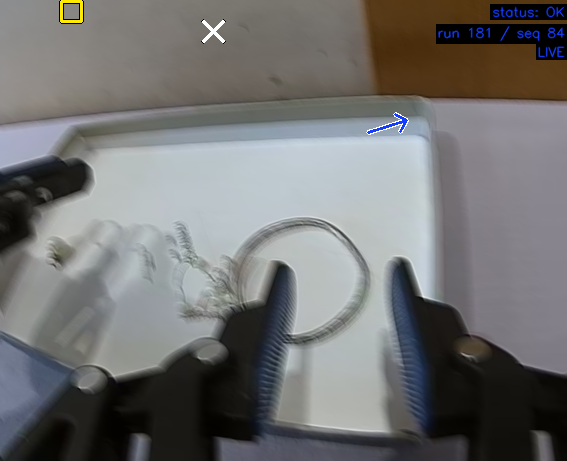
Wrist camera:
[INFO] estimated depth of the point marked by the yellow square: 31.0cm
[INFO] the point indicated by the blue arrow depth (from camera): 23.8cm
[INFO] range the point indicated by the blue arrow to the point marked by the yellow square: 32.4cm
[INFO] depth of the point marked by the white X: 29.5cm
